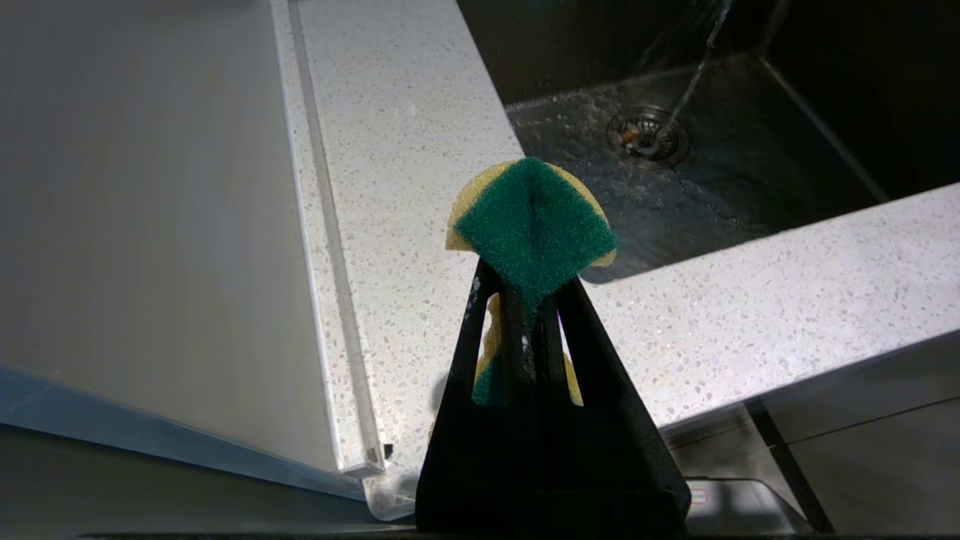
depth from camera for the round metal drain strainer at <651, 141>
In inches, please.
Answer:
I'd say 27 in.
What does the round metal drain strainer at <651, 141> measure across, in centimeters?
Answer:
About 11 cm across.
